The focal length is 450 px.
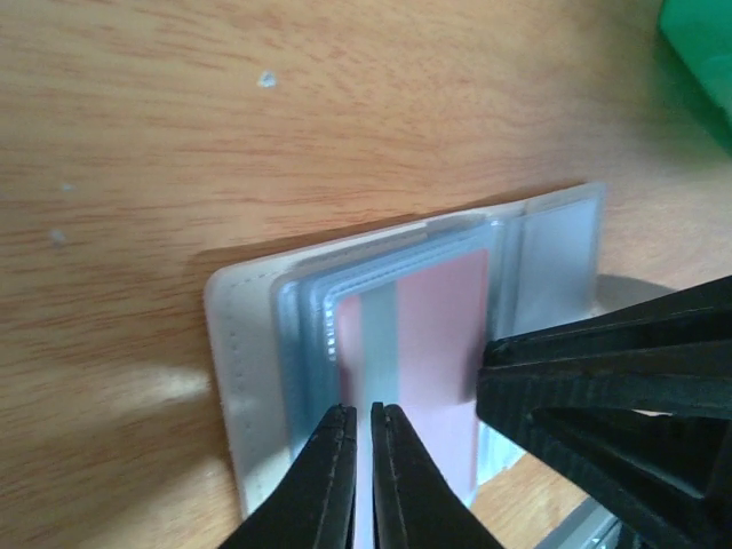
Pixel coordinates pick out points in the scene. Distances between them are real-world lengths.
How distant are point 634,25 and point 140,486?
0.707 feet

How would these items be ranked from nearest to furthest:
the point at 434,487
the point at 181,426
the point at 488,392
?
the point at 434,487 < the point at 181,426 < the point at 488,392

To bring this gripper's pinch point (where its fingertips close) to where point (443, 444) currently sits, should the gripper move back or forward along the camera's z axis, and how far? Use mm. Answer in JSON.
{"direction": "forward", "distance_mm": 33}

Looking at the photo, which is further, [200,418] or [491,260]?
[491,260]

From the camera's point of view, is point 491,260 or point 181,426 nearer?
point 181,426

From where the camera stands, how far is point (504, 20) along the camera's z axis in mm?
121

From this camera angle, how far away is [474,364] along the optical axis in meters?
0.13

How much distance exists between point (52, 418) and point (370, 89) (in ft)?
0.28

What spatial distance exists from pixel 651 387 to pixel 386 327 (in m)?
0.06

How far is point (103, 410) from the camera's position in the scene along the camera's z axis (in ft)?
0.25

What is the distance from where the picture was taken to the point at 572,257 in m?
0.17

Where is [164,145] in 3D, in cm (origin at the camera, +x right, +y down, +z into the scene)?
(-3.3, -2.1, 7.3)

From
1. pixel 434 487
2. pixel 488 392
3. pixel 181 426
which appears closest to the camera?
pixel 434 487

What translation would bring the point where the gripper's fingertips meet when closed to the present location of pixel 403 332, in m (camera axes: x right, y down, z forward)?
(0.009, -0.019, 0.011)

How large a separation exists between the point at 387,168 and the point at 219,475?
7.7cm

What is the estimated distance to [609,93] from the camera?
6.63 inches

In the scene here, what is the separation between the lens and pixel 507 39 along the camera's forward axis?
0.12 metres

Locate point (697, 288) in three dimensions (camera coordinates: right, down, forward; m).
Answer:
(0.095, 0.005, 0.126)

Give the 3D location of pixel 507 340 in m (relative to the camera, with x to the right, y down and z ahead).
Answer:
(0.044, 0.021, 0.136)

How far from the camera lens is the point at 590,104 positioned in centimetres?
16.1

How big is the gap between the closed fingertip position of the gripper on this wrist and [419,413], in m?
0.03

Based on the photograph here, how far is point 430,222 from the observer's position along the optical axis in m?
0.12

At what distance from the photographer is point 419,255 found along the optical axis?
0.345 feet

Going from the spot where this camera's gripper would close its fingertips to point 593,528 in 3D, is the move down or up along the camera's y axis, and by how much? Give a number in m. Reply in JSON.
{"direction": "down", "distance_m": 0.133}

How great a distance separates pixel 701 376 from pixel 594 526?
0.25m

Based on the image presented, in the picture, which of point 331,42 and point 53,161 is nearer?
point 53,161

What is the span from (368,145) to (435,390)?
0.216ft
